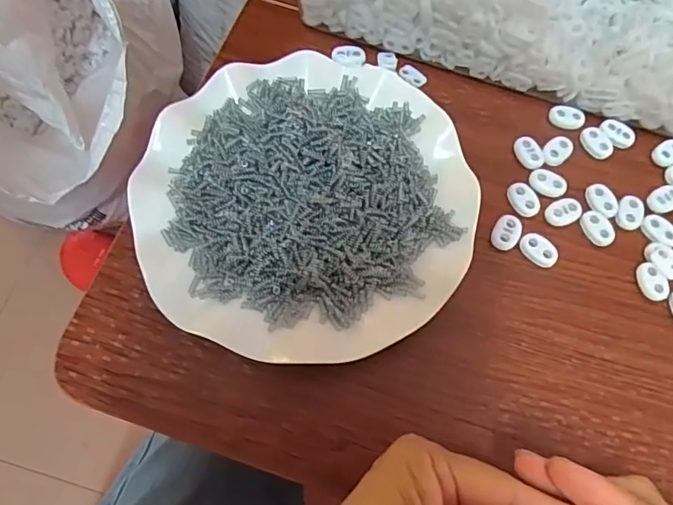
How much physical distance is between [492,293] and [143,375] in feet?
0.638

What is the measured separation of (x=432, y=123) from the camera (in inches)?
12.15

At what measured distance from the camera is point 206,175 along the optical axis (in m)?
0.289

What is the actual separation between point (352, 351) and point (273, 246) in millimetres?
70

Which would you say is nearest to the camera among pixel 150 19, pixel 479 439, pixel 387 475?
pixel 387 475

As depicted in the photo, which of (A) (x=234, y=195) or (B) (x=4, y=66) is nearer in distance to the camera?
(A) (x=234, y=195)

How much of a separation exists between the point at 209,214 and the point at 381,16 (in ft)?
0.554

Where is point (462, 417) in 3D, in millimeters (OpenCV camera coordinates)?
(65, 85, 267)

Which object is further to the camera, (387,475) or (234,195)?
(234,195)

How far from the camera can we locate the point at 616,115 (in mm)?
334

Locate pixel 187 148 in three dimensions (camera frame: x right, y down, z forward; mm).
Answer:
(-86, -60, 298)

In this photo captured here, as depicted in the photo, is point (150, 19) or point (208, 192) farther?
point (150, 19)

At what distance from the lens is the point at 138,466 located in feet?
1.229

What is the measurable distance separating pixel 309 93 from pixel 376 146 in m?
0.054

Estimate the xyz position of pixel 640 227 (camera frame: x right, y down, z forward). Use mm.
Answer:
(183, -15, 311)

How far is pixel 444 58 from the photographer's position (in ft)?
1.126

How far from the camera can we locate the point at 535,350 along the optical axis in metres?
0.284

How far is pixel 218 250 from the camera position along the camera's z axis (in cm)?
27.7

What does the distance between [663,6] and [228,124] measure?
0.315m

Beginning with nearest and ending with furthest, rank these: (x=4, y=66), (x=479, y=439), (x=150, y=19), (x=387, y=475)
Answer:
1. (x=387, y=475)
2. (x=479, y=439)
3. (x=4, y=66)
4. (x=150, y=19)

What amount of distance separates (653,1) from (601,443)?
306 millimetres

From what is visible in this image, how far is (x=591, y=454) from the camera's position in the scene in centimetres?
26.5

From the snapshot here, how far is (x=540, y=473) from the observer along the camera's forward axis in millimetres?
215
